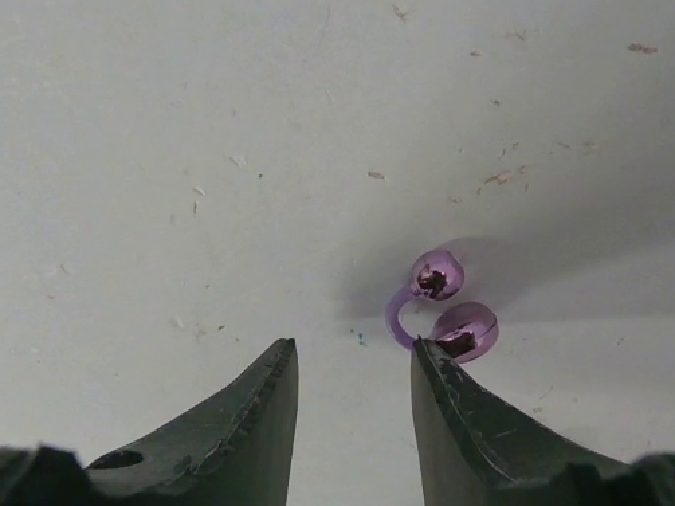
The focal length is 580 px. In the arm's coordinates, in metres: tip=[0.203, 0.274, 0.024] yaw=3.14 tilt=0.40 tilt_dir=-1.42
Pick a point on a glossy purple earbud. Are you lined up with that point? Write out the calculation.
Glossy purple earbud: at (466, 329)
Spot straight below the gripper: (356, 324)
Gap right in the picture ≈ 0.029 m
Gap up in the picture ≈ 0.002 m
Picture right, in the arm's axes = (cos(yaw), sin(yaw)) = (cos(3.14), sin(3.14)) = (-1.000, 0.002)
Picture up, in the arm's axes = (-sin(yaw), cos(yaw)) = (-0.002, -1.000)
Move = gap right · picture right + gap up · picture up = 0.029 · (-1.000, 0.002) + 0.002 · (-0.002, -1.000) = (-0.029, -0.002) m
Target = tip + move = (0.203, 0.274) + (-0.029, -0.002) = (0.174, 0.272) m
Length of the move = √((-0.029)² + (-0.002)²) = 0.029 m
Lined up (within 0.02 m)? 0.029 ≥ 0.02, so no
